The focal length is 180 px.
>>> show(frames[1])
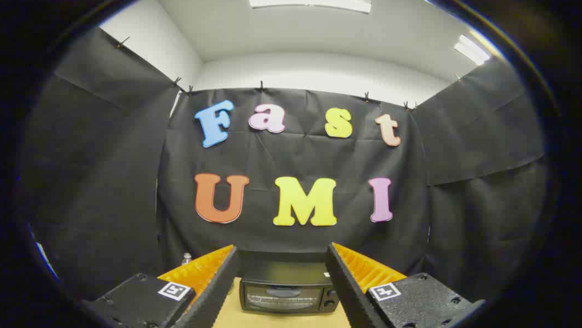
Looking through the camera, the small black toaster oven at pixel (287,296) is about 397mm away.
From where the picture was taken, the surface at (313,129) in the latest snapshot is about 1106mm away.
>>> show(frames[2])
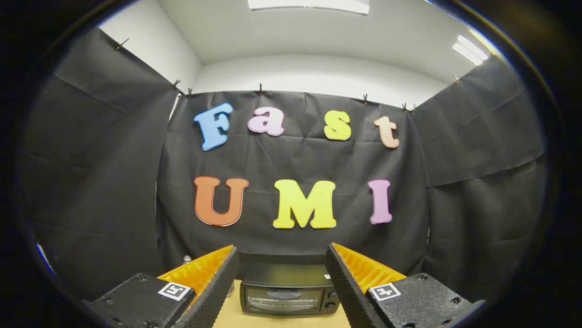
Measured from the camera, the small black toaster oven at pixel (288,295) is 402mm away.
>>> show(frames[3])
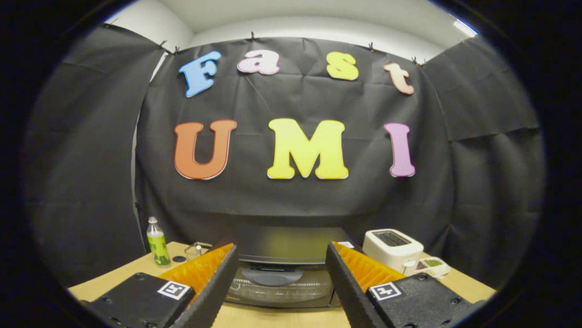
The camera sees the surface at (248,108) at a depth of 771mm.
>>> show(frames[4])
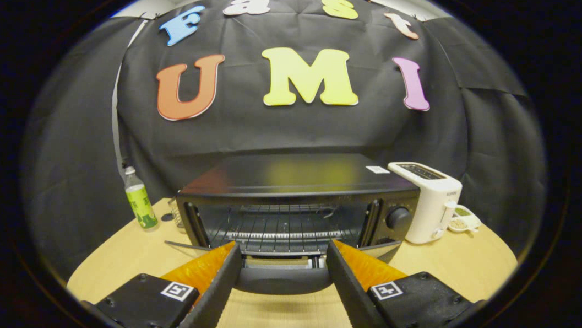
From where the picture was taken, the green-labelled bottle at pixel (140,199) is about 317mm away.
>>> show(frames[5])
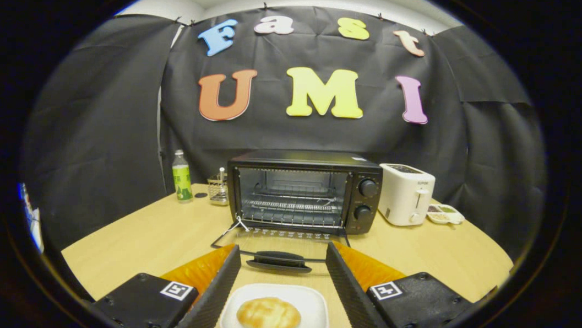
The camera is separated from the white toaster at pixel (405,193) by 380mm.
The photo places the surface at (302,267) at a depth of 239mm.
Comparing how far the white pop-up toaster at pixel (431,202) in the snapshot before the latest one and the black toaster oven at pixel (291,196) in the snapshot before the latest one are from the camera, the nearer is the black toaster oven.
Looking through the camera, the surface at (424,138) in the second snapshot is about 1104mm away.
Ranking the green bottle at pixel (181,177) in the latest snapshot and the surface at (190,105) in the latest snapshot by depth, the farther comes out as the surface at (190,105) in the latest snapshot.
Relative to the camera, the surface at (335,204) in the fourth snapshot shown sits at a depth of 188mm.
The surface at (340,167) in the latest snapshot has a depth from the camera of 341mm.
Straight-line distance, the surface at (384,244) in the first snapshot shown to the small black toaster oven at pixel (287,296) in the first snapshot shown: 761mm.
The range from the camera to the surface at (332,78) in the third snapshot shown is 837mm.
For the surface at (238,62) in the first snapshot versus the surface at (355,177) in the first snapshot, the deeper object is the surface at (238,62) in the first snapshot.
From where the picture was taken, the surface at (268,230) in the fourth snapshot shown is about 338mm away.
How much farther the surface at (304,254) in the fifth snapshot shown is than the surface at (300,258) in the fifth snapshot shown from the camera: 62mm.
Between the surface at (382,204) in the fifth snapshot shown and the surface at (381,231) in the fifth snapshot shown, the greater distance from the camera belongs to the surface at (382,204) in the fifth snapshot shown.
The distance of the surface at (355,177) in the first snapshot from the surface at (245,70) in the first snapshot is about 1810mm.
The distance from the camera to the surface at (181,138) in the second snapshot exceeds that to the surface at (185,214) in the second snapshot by 150mm.
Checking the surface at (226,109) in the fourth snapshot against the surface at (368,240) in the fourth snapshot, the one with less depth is the surface at (368,240) in the fourth snapshot.
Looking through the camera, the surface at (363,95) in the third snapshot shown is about 830mm away.
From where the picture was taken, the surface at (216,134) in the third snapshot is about 728mm away.
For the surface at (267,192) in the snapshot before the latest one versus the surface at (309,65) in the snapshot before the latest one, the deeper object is the surface at (309,65) in the snapshot before the latest one.
